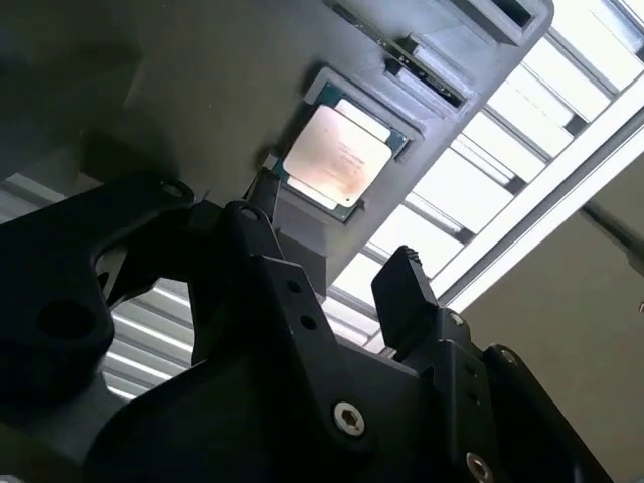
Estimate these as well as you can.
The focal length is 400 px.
Operator: which one is more distant the point at (461, 297) or the point at (472, 192)
1. the point at (472, 192) 2. the point at (461, 297)
Robot: 2. the point at (461, 297)
Operator: which one is more distant the point at (342, 282) or the point at (384, 31)
1. the point at (342, 282) 2. the point at (384, 31)
Robot: 1. the point at (342, 282)
Operator: which one is more distant the point at (529, 385) or the point at (497, 217)
1. the point at (529, 385) 2. the point at (497, 217)
Robot: 2. the point at (497, 217)
Operator: Give me the depth of the point at (487, 41).
1. 17.4 cm 2. 8.4 cm
Robot: 1. 17.4 cm
Operator: Using depth, how far is the point at (487, 41) from the point at (472, 192)?
1. 7.9 cm 2. 13.0 cm
Robot: 1. 7.9 cm
